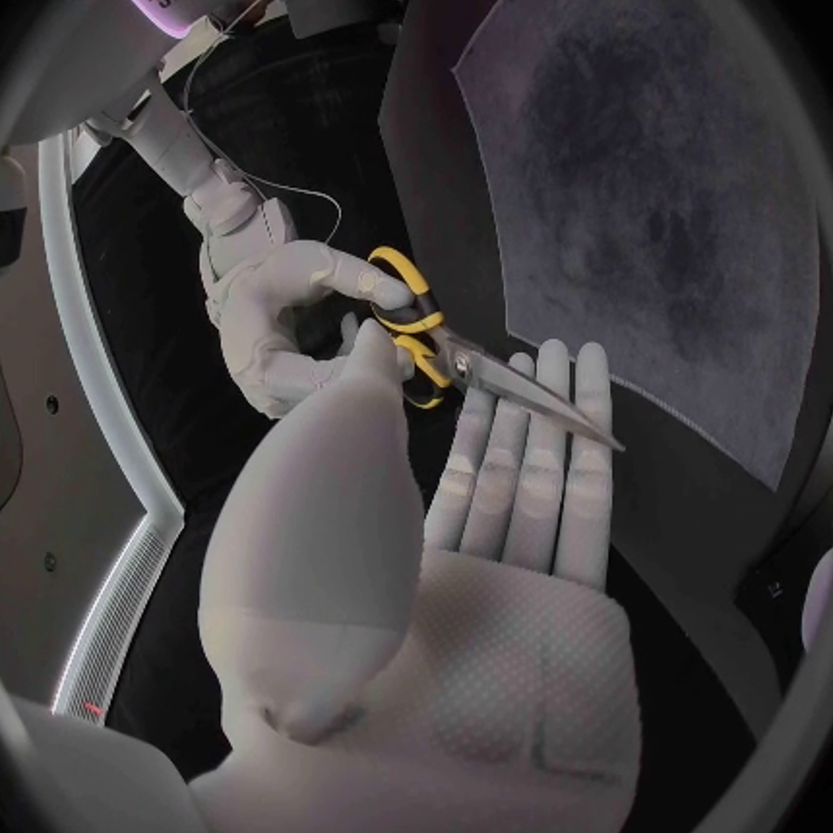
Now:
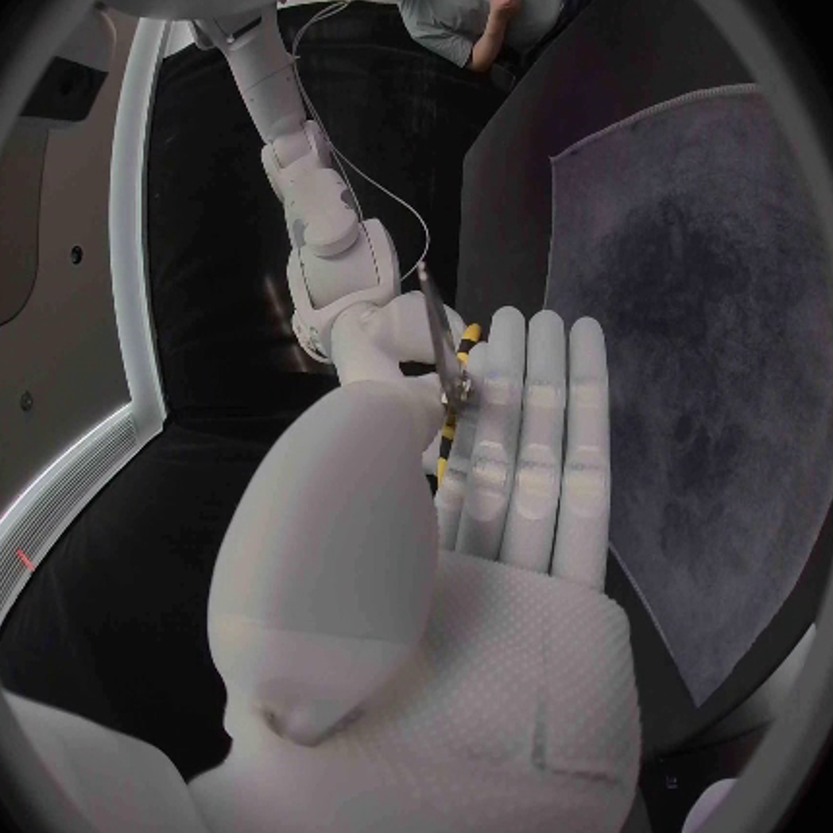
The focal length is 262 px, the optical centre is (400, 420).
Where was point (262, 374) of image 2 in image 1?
[259, 424]
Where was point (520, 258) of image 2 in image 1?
[456, 178]
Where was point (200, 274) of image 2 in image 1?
[172, 362]
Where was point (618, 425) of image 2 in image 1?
[597, 265]
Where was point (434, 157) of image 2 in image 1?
[351, 139]
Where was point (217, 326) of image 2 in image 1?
[204, 401]
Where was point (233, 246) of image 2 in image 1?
[193, 320]
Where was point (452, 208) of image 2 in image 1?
[383, 177]
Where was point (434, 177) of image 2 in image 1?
[357, 157]
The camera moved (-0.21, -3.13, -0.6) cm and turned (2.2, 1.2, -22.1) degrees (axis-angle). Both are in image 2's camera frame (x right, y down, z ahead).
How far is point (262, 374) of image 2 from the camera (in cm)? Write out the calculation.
In image 1: (259, 424)
Lens distortion: too large to triangulate
Depth ≈ 130.8 cm
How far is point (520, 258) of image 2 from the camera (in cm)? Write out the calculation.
In image 1: (456, 178)
Lens distortion: too large to triangulate
Depth ≈ 34.7 cm
